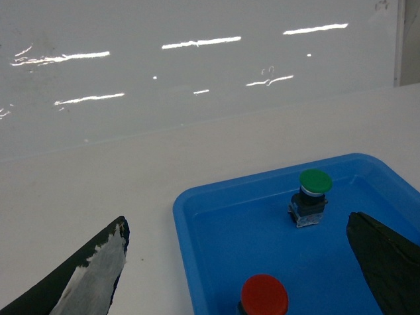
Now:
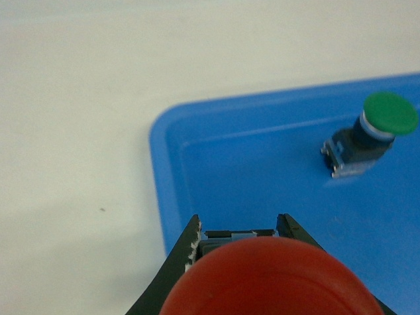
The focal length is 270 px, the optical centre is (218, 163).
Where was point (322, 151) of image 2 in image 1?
[288, 211]
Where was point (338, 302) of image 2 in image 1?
on the gripper
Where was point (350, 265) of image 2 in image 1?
[313, 284]
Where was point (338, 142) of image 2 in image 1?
[294, 203]
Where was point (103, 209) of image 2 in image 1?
[142, 259]
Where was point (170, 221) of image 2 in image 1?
[189, 257]
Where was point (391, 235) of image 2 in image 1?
[341, 263]
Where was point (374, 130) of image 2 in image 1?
[309, 191]
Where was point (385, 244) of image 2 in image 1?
[337, 269]
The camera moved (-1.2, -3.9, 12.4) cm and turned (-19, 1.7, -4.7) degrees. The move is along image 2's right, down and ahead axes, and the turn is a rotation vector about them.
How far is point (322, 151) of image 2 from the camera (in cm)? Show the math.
Same point in image 1: (288, 211)
Lens distortion: small
With the camera's turn undone = (288, 211) rotated by (19, -1.7, 4.7) degrees = (279, 126)
Shift in x = 279 - 322 = -43 px
Pixels from centre = 279 - 218 = 61 px
Depth = (focal length · move right - pixels from centre · move ahead) / shift = (270 · (-1.2) - 61 · 12.4) / (-43) = (-324 - 756.4) / (-43) = -1080.4 / (-43) = 25.1 cm
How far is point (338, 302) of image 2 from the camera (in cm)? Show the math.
Same point in image 1: it moves with the camera, so can't triangulate
Depth ≈ 6.2 cm
